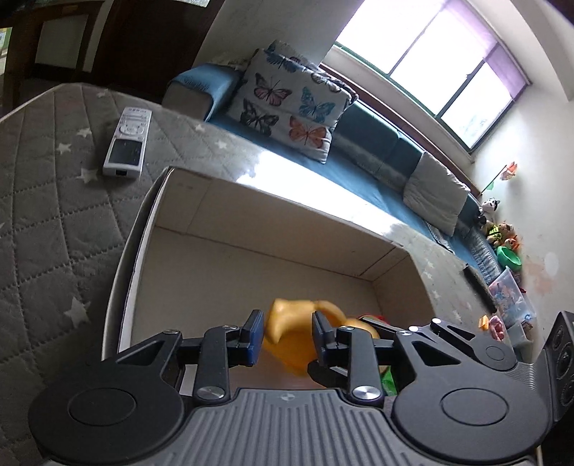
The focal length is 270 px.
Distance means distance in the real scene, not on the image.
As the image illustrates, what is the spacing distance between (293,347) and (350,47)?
8.655ft

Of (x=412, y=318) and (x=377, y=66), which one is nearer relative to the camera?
(x=412, y=318)

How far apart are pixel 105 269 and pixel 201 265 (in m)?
0.084

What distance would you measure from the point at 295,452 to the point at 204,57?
1.991 meters

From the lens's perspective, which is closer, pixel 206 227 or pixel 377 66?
pixel 206 227

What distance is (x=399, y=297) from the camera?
11.83 inches

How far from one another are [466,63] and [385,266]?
299.7cm

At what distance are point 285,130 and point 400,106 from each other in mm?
1508

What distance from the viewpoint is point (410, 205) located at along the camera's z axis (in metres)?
1.809

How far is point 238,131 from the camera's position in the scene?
3.869ft

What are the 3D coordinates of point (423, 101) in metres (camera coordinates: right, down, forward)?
(1.373, -1.544, 2.168)

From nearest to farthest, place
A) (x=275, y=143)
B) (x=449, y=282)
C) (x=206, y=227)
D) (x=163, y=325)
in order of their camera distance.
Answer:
(x=163, y=325) < (x=206, y=227) < (x=449, y=282) < (x=275, y=143)

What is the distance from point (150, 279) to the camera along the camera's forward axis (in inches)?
7.34

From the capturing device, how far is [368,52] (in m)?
1.888

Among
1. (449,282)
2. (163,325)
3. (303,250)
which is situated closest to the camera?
(163,325)

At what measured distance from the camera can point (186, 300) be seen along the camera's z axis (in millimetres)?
194

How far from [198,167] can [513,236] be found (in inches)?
101.80

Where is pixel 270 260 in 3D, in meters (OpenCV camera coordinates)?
(-0.019, 0.009, 0.268)

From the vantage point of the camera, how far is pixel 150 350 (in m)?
0.080

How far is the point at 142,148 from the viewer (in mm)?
264

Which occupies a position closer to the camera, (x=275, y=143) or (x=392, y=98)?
(x=275, y=143)

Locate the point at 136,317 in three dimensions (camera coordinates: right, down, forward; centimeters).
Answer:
(-10.9, 4.6, 16.3)

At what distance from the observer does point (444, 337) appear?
0.186m
